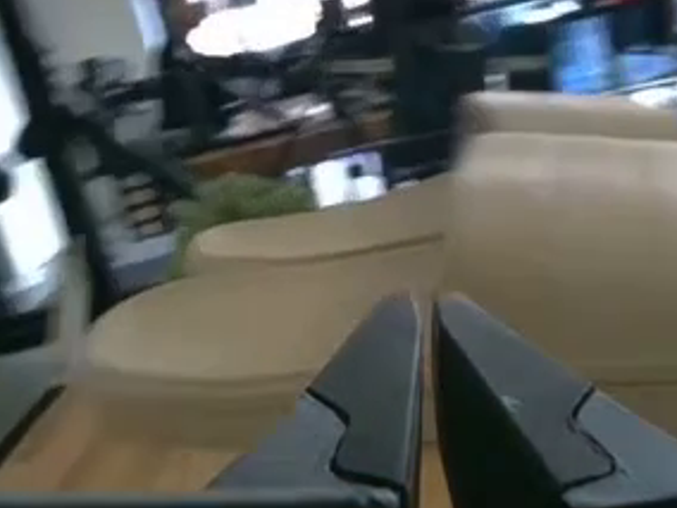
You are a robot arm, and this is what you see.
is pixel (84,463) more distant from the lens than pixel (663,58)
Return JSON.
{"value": false}
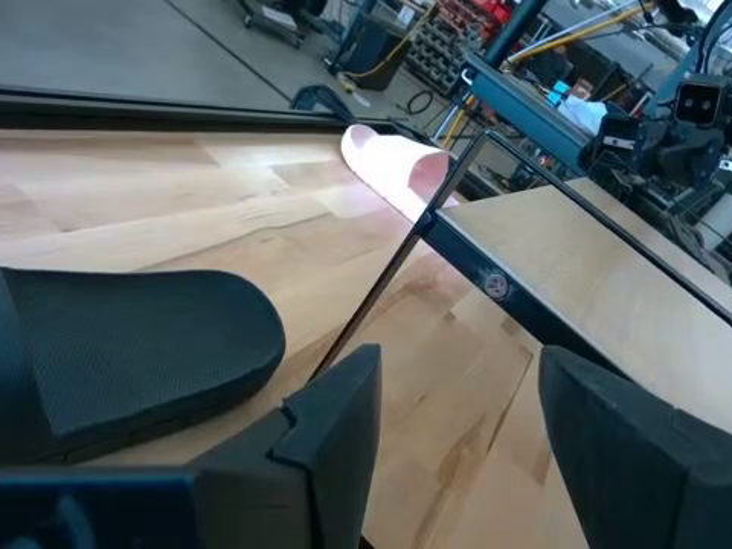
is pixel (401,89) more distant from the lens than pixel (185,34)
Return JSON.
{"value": true}
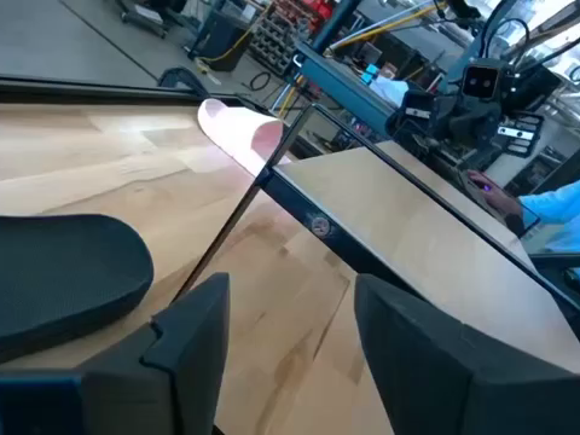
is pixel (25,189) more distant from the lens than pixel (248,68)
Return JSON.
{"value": false}
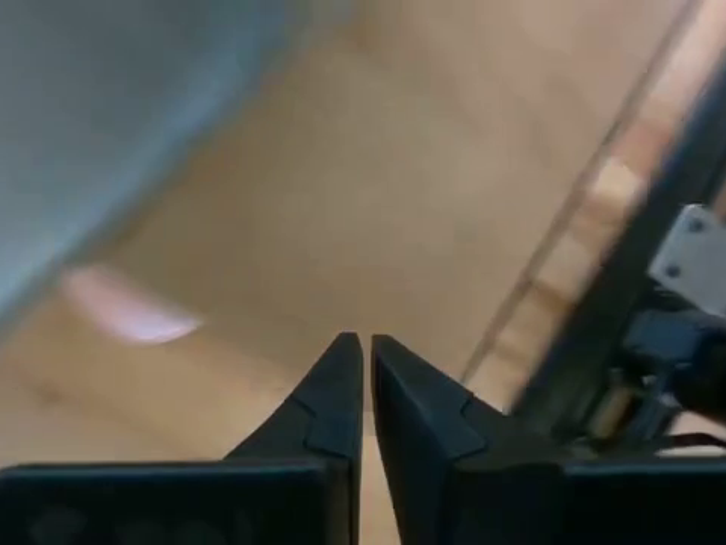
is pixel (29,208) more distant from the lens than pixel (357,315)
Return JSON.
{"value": false}
